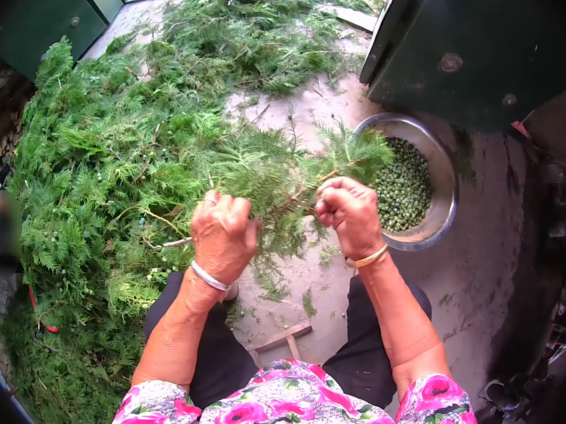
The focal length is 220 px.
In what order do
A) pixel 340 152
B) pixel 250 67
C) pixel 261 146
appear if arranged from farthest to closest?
1. pixel 250 67
2. pixel 340 152
3. pixel 261 146

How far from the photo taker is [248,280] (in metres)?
0.717

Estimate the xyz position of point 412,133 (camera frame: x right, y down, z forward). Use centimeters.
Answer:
(49.3, -29.4, 67.9)

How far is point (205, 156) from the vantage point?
64.0 cm

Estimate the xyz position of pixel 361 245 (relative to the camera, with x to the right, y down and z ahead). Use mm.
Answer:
(96, 41, 254)

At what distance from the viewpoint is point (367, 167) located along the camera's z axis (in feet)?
1.212

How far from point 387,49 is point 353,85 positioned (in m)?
0.295

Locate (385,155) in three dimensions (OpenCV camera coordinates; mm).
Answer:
(197, -107, 375)

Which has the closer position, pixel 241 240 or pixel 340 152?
pixel 241 240

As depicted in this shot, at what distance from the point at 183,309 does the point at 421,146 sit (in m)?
0.894

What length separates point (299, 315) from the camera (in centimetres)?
70.8

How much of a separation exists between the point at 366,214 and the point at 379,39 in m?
0.600

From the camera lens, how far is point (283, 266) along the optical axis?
720 mm

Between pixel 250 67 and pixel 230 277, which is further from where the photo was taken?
pixel 250 67

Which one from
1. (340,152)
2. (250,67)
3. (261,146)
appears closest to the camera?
(261,146)

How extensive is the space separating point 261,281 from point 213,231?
20.73 inches

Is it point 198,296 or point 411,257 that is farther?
point 411,257

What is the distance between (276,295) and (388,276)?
1.745 feet

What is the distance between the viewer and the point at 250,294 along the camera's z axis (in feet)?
2.341

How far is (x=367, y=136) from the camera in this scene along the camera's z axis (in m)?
0.373

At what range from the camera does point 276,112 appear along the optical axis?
29.84 inches

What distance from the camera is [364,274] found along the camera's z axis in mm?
272

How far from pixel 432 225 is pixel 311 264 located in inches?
18.18
